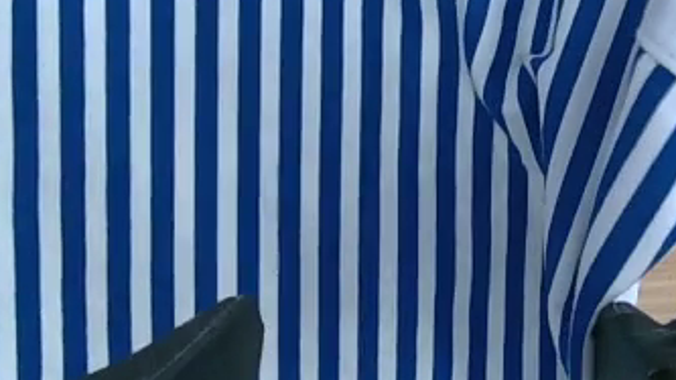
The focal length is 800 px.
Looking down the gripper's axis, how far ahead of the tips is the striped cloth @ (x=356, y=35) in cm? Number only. 7.6
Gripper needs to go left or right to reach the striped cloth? left
